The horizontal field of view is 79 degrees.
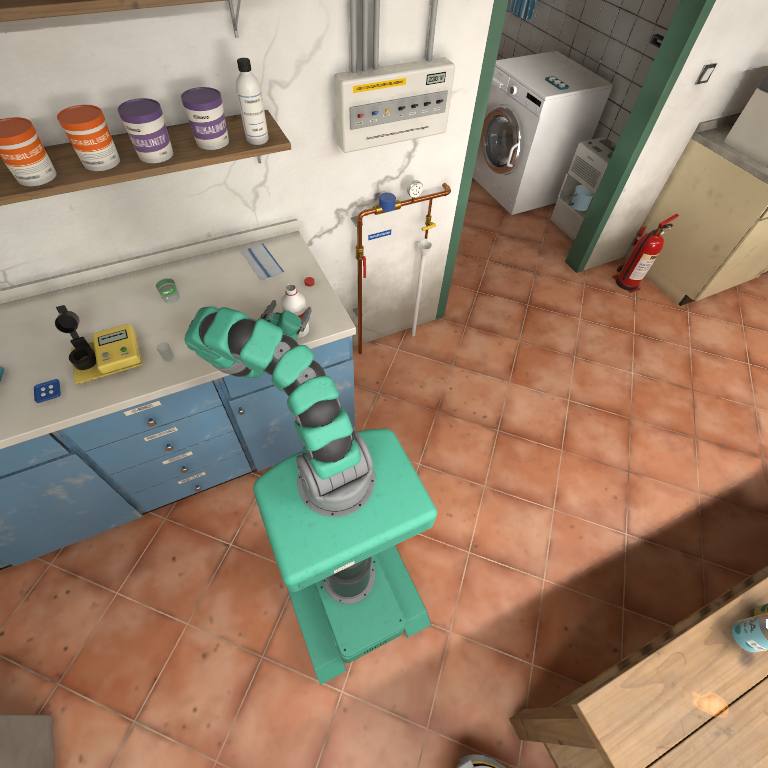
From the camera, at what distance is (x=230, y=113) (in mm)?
1516

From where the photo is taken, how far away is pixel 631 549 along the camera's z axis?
6.867 feet

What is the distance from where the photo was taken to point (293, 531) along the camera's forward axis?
1.040 m

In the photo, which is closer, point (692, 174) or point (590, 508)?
point (590, 508)

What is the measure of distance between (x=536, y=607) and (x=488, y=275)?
2.074 m

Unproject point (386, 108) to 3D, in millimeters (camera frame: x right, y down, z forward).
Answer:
(9, -978, 1642)

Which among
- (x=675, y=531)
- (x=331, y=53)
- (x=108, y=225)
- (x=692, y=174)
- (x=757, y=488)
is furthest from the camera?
(x=692, y=174)

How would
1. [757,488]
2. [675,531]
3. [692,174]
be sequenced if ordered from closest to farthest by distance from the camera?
1. [675,531]
2. [757,488]
3. [692,174]

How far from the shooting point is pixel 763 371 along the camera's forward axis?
108.05 inches

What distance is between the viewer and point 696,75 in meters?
2.299

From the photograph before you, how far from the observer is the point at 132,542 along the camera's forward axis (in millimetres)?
2028

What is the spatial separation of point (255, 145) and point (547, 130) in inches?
95.65

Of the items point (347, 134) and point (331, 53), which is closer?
point (331, 53)

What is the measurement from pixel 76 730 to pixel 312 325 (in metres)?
1.662

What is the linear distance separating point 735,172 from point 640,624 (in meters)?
2.366

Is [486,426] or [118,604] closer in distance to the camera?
[118,604]

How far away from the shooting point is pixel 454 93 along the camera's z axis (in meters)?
1.807

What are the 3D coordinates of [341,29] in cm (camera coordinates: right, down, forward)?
(-13.5, -112.9, 147.4)

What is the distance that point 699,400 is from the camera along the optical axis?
260.0 cm

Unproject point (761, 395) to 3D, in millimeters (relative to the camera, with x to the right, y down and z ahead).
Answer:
(2153, 66, 2638)

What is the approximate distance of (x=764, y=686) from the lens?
3.419 ft

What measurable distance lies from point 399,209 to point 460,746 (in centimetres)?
215.6

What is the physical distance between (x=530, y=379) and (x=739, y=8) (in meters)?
1.929
